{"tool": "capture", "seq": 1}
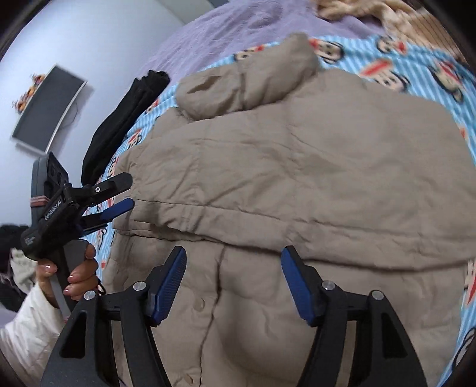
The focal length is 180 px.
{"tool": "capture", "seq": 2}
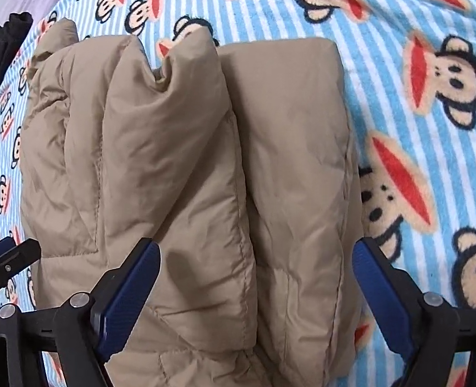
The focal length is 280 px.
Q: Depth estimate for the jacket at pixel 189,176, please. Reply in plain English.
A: The z-distance from the camera to the jacket at pixel 189,176 is 13.3 centimeters.
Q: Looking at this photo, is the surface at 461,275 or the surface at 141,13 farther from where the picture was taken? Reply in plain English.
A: Ranking the surface at 461,275 and the surface at 141,13 by depth, the farther comes out as the surface at 141,13.
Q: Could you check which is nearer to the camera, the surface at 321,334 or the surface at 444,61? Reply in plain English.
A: Between the surface at 444,61 and the surface at 321,334, the nearer to the camera turns out to be the surface at 321,334.
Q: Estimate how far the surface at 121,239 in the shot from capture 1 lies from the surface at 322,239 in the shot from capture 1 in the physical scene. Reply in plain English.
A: A string stretched from the surface at 322,239 in the shot from capture 1 to the surface at 121,239 in the shot from capture 1 would measure 29.6 centimeters.
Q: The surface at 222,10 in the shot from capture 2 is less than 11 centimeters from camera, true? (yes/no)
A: No.
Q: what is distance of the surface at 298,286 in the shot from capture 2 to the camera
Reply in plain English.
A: The surface at 298,286 in the shot from capture 2 sits 13.0 centimeters from the camera.
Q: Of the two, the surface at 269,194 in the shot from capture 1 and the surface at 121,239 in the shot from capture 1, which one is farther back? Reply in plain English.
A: In terms of distance to the camera, between the surface at 269,194 in the shot from capture 1 and the surface at 121,239 in the shot from capture 1 the larger belongs to the surface at 121,239 in the shot from capture 1.
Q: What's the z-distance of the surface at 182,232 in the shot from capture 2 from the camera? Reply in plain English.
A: As far as I can tell, the surface at 182,232 in the shot from capture 2 is 13.5 centimeters from the camera.
